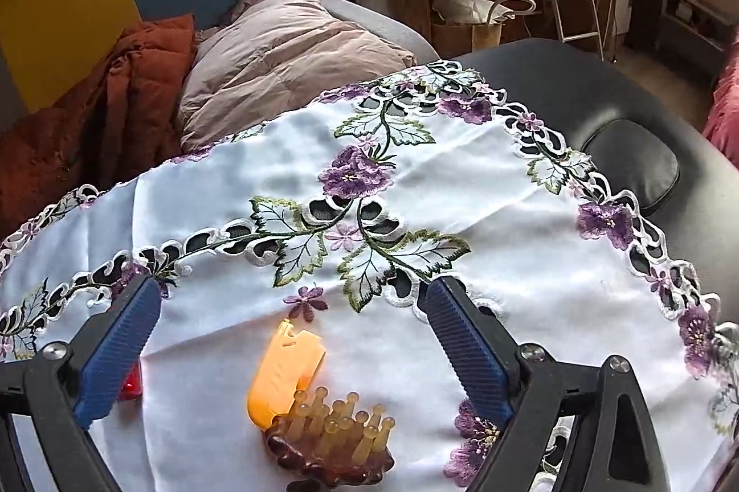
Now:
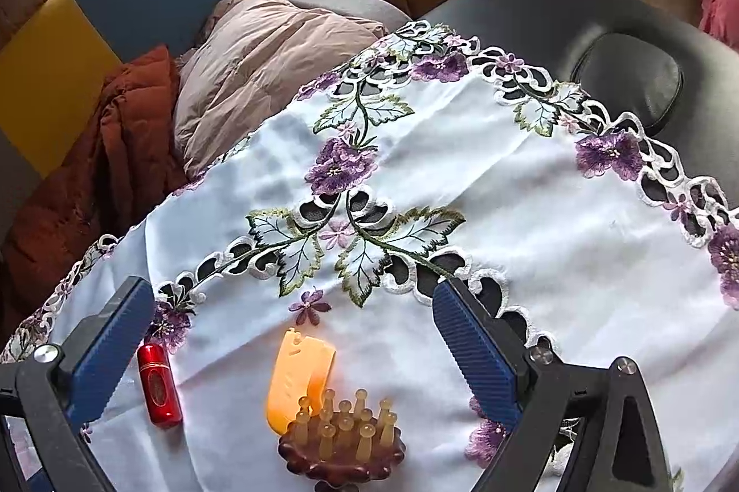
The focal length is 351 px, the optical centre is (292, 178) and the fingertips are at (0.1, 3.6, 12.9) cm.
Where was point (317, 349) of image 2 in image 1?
[312, 346]
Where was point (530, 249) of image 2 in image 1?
[526, 290]
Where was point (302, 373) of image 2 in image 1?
[293, 367]
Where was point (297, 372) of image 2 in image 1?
[288, 365]
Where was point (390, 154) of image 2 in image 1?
[407, 174]
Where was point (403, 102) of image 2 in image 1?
[426, 130]
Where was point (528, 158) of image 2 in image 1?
[535, 209]
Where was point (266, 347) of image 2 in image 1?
[253, 334]
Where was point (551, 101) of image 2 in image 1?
[562, 164]
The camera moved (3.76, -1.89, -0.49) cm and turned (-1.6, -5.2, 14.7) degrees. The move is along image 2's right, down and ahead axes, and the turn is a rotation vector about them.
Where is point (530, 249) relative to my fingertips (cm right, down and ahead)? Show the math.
In image 1: (526, 290)
Lens distortion: too large to triangulate
Estimated depth: about 17.9 cm
Right of the camera: about 14.8 cm
Down from the camera: about 4.4 cm
Offset = (right, down, depth) - fingertips = (14.8, 4.4, 17.9) - (0.1, 3.6, 12.9) = (14.7, 0.8, 5.0) cm
Between the fingers? no
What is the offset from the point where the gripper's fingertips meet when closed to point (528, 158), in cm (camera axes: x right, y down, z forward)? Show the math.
In image 1: (535, 209)
Lens distortion: too large to triangulate
Estimated depth: about 21.5 cm
Right of the camera: about 17.3 cm
Down from the camera: about -1.5 cm
Offset = (right, down, depth) - fingertips = (17.3, -1.5, 21.5) - (0.1, 3.6, 12.9) = (17.2, -5.1, 8.6) cm
Between the fingers? no
